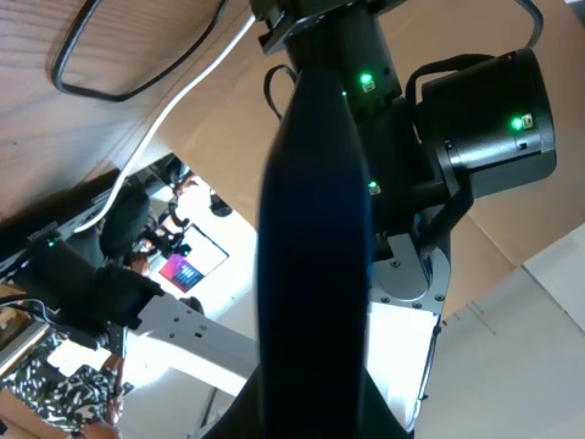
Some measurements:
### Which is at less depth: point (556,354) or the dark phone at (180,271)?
point (556,354)

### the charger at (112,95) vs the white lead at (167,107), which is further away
the white lead

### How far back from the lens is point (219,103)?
about 36.1 in

